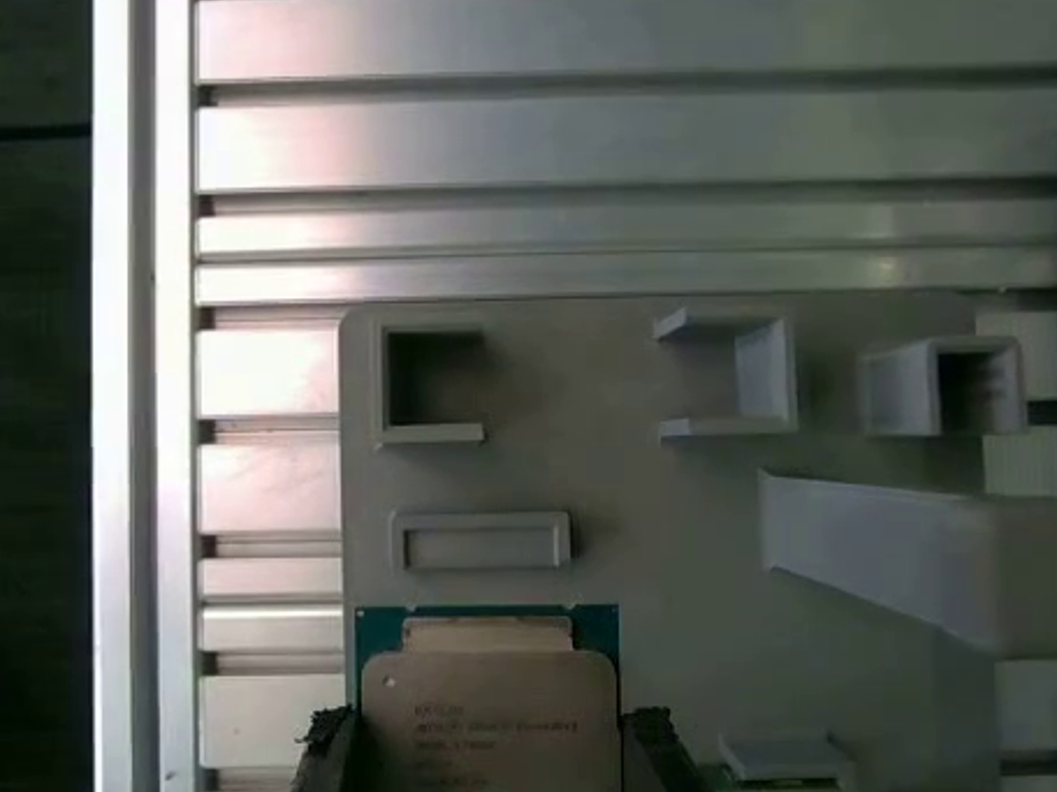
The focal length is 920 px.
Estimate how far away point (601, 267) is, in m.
0.321
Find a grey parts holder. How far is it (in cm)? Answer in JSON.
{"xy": [1018, 575], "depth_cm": 17.0}
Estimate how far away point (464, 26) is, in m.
0.326
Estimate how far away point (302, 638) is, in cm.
31.5
